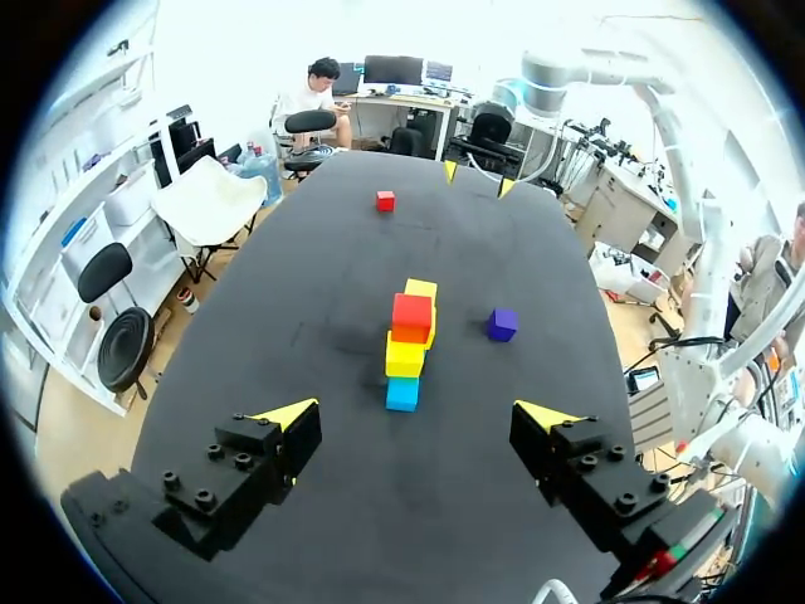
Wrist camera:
What width must the gripper clear to close on the red cube seen at (411, 313)?
[a] 58 mm [b] 29 mm

b

Along the viewing direction, how far away is the yellow cube seen at (404, 357)?
[a] 216 mm [b] 2229 mm [c] 470 mm [d] 1023 mm

a

Which is closer to where the photo was taken from, the red cube seen at (411, 313) or the purple cube seen at (501, 327)?
[a] the red cube [b] the purple cube

a

Between the red cube seen at (411, 313) and the purple cube seen at (501, 327), how far is it?
[a] 390 mm [b] 251 mm [c] 162 mm [d] 605 mm

c

